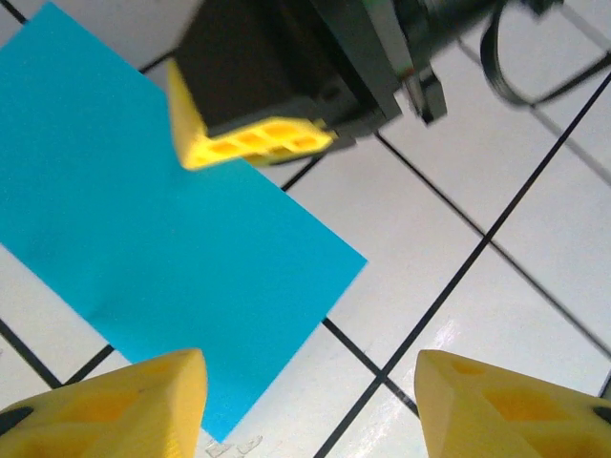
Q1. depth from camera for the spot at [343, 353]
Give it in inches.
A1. 7.2 in.

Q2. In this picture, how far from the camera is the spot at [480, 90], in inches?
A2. 9.7 in.

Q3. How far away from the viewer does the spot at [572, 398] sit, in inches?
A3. 2.6 in.

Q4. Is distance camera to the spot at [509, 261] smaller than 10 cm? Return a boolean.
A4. False

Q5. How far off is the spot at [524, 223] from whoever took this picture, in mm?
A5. 224 mm.

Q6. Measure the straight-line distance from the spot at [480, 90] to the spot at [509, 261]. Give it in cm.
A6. 11.5 cm.

